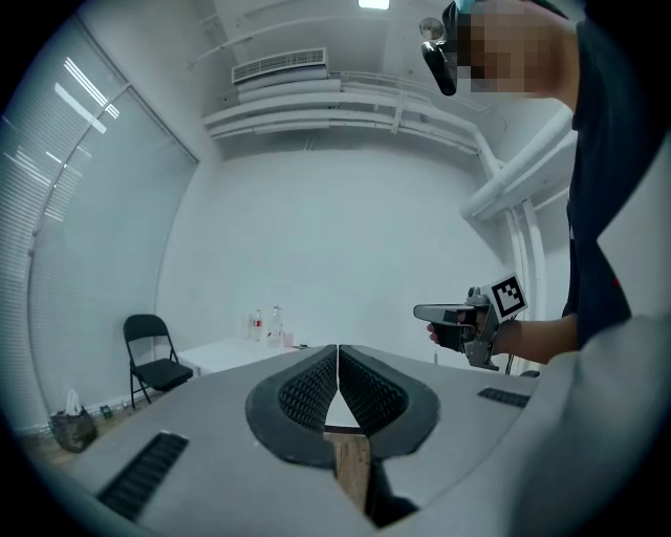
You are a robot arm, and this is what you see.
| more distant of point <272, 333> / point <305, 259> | point <305, 259> |
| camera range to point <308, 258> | 1.3 metres |
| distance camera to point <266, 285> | 1.2 metres |
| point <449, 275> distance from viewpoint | 1.2 metres |
